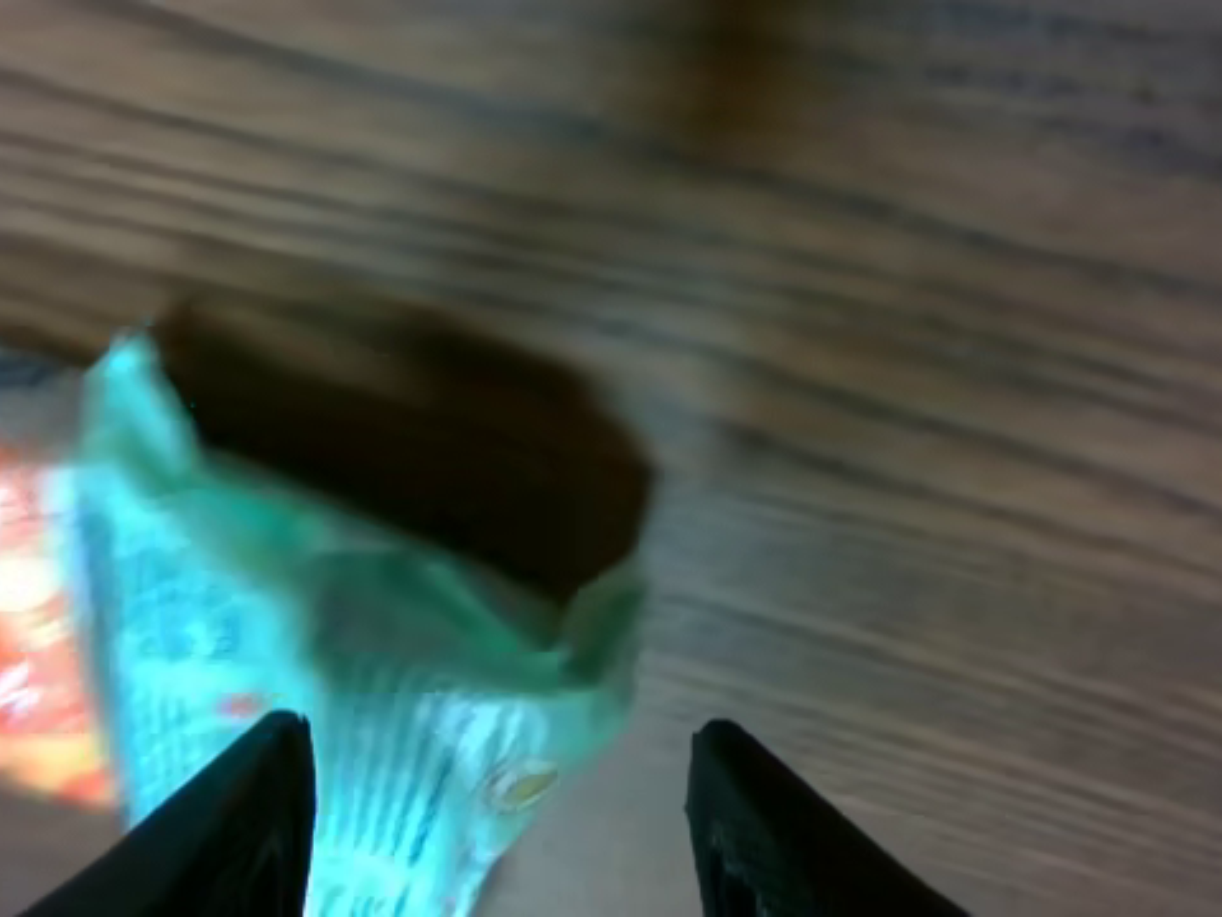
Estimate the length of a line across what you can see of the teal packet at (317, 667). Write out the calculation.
True span ≈ 6.6 cm
Edge pixels: (81, 556), (557, 781)
Span in pixels = √((557 − 81)² + (781 − 556)²) = 526 px
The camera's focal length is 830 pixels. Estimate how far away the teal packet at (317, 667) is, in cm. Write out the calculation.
Distance = focal length × true span ÷ span in pixels = 830 × 6.6 ÷ 526 = 10.4 cm
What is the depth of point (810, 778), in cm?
13.8
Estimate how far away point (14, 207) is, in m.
0.11
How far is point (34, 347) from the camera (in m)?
0.12
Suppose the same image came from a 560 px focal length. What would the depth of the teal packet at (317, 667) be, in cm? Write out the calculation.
Distance = focal length × true span ÷ span in pixels = 560 × 6.6 ÷ 526 = 7.0 cm
